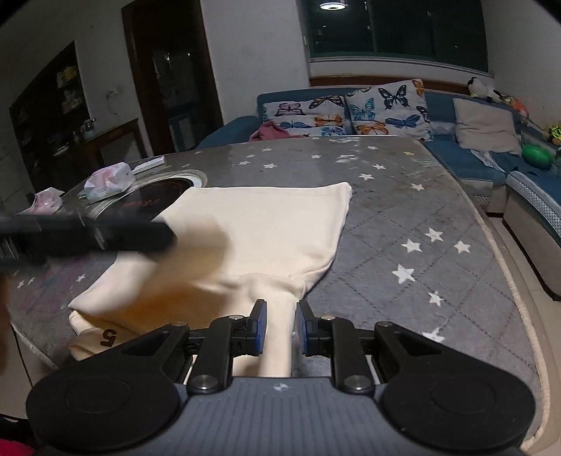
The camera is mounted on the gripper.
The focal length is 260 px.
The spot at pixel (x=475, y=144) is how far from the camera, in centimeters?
142.2 cm
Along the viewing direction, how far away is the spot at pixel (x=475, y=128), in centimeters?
142.0 cm
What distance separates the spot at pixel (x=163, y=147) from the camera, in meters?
2.459 m
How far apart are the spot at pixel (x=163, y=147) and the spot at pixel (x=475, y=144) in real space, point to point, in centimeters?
291.5 cm
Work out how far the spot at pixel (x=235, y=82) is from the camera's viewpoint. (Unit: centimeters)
186.0 cm
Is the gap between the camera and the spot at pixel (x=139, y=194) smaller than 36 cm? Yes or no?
no
